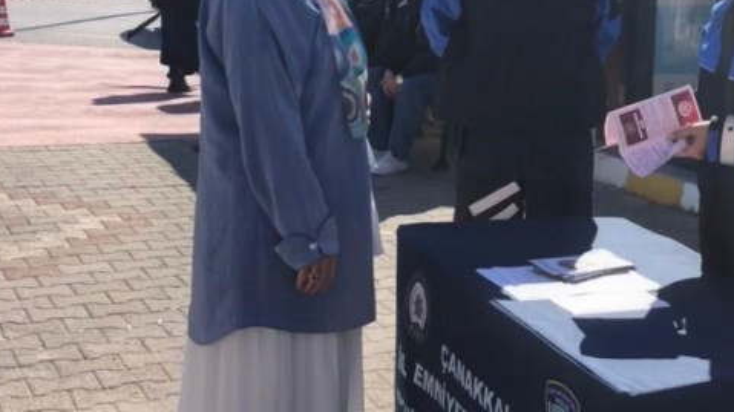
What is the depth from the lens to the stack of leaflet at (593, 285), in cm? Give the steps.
Edge pixels: (490, 282), (659, 283)
Real size parallel to the image plane ≈ 35.4 cm
Size in the image = √((659 - 490)² + (283 - 282)²) = 169 px
Focal length ≈ 1210 px
Distance from the camera = focal length × real size / size in the image = 1210 × 35.4 / 169 = 253.5 cm
